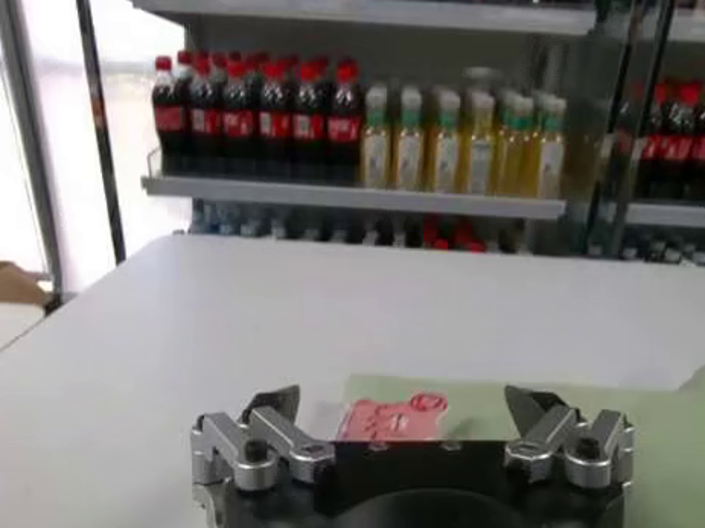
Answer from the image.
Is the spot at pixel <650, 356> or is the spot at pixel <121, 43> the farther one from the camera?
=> the spot at pixel <121, 43>
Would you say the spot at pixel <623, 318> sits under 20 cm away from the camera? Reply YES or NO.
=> NO
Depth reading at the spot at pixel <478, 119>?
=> about 101.2 cm
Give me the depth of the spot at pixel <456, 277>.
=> about 47.8 cm
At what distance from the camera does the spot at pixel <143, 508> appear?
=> about 23.0 cm
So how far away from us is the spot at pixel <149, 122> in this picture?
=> about 168.6 cm
